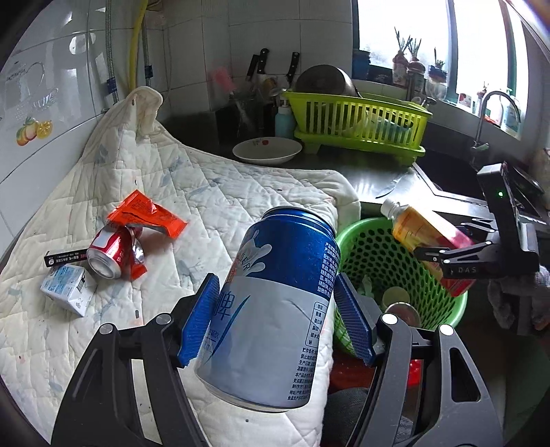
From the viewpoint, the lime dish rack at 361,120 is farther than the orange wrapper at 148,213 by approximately 19.4 cm.
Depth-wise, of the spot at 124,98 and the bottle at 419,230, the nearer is the bottle at 419,230.
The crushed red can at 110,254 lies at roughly 21.7 cm from the camera.
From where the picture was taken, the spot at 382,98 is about 63.6 cm away.
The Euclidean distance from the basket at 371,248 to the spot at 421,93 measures 75.6 cm.
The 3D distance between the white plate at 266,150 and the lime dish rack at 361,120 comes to 28.0 cm.
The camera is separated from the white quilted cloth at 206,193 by 40.6 cm.
